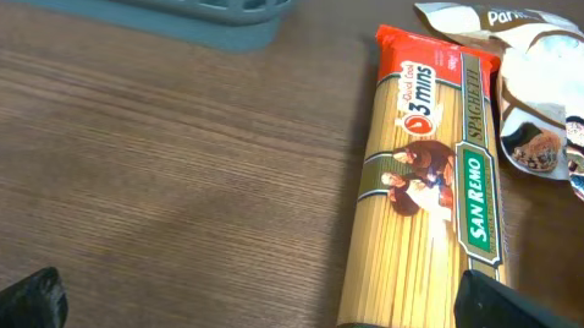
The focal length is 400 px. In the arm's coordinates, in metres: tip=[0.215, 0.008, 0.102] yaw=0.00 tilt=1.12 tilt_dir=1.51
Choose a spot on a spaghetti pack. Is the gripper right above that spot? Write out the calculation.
Spaghetti pack: pixel (427, 230)
Going straight down, the gripper lands: below the image
Error right in the image ≈ 0.096 m
Error up in the image ≈ 0.063 m
Image right, in the arm's axes = (cos(yaw), sin(yaw)) = (cos(0.00), sin(0.00)) = (1.000, 0.000)
Image up, in the arm's axes = (-sin(yaw), cos(yaw)) = (0.000, 1.000)
Move = error right × image right + error up × image up = 0.096 × (1.000, 0.000) + 0.063 × (0.000, 1.000) = (0.096, 0.063) m
New position = tip + move = (0.215, 0.008) + (0.096, 0.063) = (0.311, 0.071) m
Distance to move = √(0.096² + 0.063²) = 0.115 m
Lined up (within 0.02 m)? 0.115 ≥ 0.02, so no
